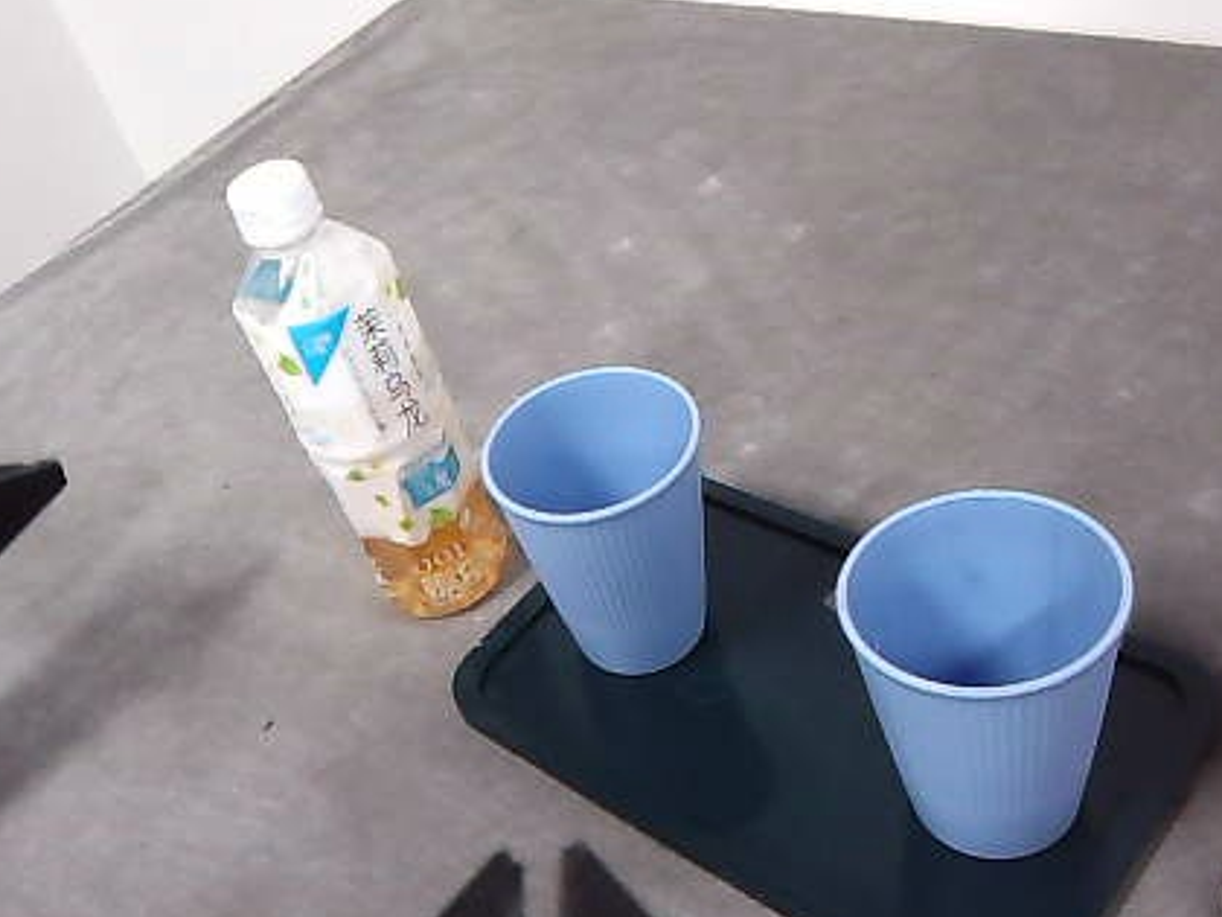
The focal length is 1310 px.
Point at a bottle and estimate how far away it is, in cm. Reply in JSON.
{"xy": [321, 304], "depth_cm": 49.0}
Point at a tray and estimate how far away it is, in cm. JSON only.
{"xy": [740, 755], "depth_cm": 50.2}
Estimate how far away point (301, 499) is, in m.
0.683
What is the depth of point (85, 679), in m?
0.634
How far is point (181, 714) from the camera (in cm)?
60.0
